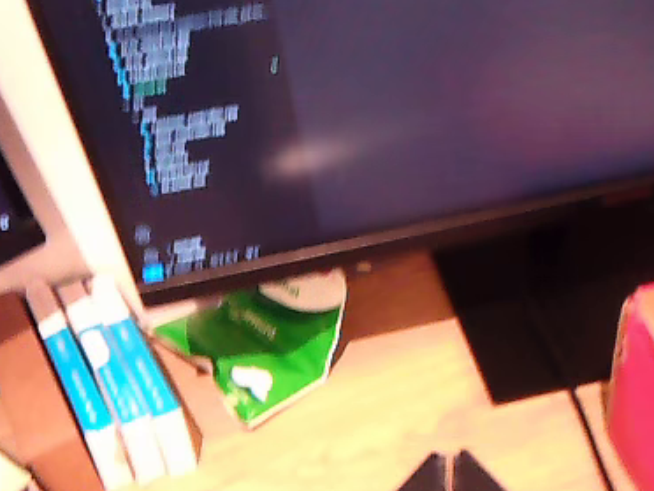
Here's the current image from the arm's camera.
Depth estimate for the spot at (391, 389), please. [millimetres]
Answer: 515 mm
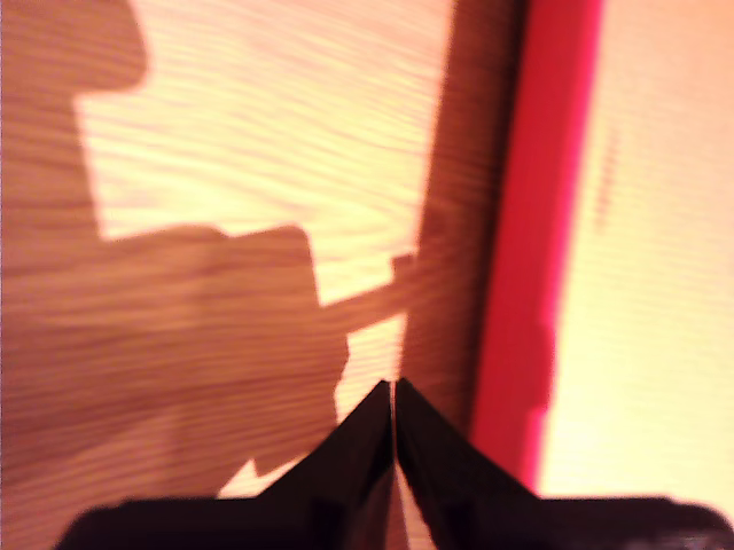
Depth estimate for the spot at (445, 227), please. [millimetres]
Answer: 187 mm
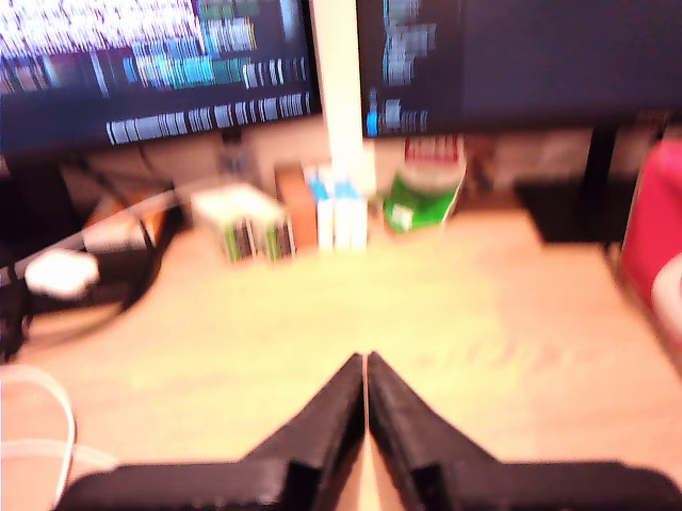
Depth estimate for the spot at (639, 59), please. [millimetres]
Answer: 435 mm
